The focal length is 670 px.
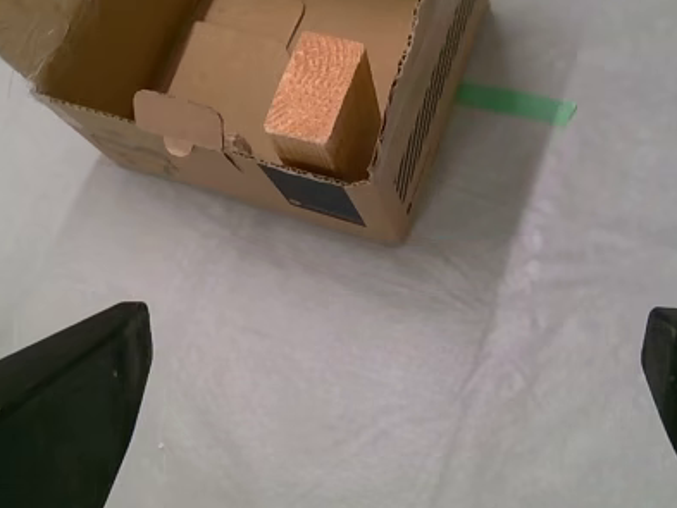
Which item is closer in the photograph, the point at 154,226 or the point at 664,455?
the point at 664,455

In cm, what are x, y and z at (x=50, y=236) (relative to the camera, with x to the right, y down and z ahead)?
(-19.0, -1.2, 44.0)

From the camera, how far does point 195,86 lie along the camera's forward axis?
0.446 meters

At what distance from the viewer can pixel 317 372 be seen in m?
0.373

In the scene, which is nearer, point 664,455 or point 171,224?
point 664,455

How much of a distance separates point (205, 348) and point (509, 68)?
0.816 ft

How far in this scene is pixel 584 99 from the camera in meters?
0.385

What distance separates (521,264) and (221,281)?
17.5cm

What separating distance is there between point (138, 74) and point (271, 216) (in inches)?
5.48

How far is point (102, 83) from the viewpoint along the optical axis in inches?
16.29

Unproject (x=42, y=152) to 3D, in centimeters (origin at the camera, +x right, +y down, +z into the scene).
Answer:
(-20.9, -7.2, 46.5)

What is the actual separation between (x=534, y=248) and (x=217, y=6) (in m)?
0.280

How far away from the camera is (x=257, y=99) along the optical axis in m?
0.431

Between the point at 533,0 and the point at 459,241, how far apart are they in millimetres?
168

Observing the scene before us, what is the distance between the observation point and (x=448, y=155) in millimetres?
394

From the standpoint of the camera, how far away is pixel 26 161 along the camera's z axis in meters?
0.465

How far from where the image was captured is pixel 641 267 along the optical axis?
34.7cm

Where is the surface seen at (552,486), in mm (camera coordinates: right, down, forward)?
(103, 112, 327)

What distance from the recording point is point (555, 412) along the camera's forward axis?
13.23 inches

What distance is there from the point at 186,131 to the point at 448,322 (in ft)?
0.567
